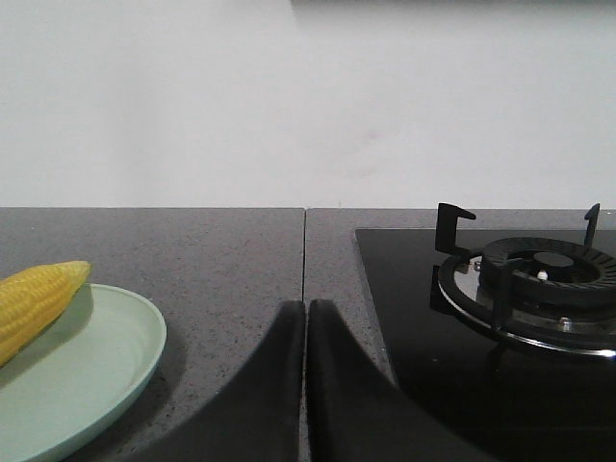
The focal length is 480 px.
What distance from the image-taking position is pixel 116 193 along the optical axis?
2.172 ft

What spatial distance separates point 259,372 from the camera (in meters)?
0.082

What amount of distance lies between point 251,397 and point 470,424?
0.754 feet

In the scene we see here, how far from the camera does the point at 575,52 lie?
2.002ft

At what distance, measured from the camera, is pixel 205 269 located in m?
0.463

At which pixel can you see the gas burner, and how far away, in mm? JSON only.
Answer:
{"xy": [539, 283], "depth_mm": 358}

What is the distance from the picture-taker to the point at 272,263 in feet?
1.576

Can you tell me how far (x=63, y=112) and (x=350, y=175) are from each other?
15.28 inches

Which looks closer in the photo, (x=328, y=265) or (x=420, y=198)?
(x=328, y=265)

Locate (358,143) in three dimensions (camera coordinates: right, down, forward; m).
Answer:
(0.066, -0.097, 0.647)

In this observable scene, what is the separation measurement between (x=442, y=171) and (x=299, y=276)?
1.006 feet

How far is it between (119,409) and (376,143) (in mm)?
482

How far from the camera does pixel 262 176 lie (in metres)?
0.661

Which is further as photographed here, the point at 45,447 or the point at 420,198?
the point at 420,198

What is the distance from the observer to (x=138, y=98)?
0.621 m

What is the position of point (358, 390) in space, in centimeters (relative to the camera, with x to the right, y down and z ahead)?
(0.8, 2.8, 7.8)

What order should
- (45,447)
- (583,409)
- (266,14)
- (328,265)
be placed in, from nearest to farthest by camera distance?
(45,447) < (583,409) < (328,265) < (266,14)

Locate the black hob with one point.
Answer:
(462, 328)

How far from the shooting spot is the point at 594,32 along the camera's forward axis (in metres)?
0.602
